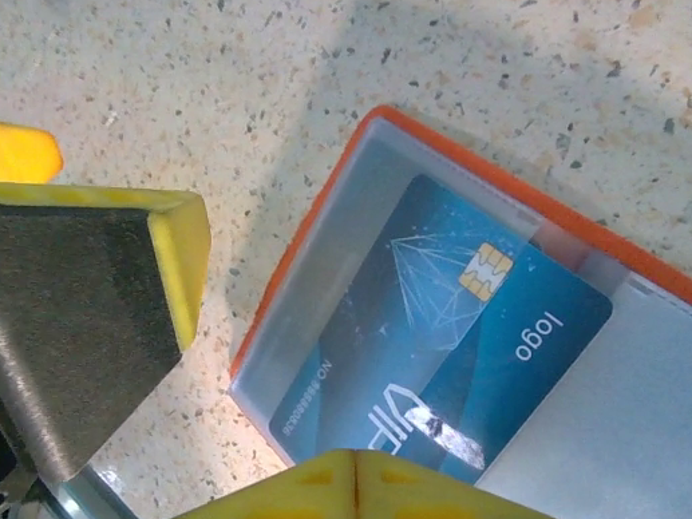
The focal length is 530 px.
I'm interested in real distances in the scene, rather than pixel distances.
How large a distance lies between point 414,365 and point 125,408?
0.222 feet

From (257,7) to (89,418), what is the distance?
5.37 inches

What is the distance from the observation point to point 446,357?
0.415 feet

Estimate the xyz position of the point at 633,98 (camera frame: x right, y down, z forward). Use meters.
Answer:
(0.062, -0.034, 0.113)

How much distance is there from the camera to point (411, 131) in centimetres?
14.0

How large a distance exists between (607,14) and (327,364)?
0.109m

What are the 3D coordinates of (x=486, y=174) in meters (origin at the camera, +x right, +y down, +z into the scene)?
(0.034, -0.020, 0.127)

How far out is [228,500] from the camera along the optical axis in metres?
0.070

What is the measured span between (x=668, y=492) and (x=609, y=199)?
6.1 cm

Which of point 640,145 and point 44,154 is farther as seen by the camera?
point 44,154

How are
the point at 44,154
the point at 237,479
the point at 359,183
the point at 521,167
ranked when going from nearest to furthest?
the point at 521,167 → the point at 359,183 → the point at 237,479 → the point at 44,154

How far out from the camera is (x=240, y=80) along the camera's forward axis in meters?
0.178

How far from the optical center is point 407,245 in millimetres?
136

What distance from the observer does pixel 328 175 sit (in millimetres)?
156

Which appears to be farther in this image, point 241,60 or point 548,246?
point 241,60

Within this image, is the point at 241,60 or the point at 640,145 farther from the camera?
the point at 241,60

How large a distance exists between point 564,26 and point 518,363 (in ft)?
0.255

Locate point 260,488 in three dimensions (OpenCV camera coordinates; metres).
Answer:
(-0.012, 0.033, 0.074)

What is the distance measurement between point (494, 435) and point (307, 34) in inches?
4.98

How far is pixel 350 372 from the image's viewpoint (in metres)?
0.143

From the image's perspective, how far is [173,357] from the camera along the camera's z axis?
11.7 centimetres

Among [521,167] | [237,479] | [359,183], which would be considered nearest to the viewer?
[521,167]

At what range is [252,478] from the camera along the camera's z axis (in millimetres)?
169
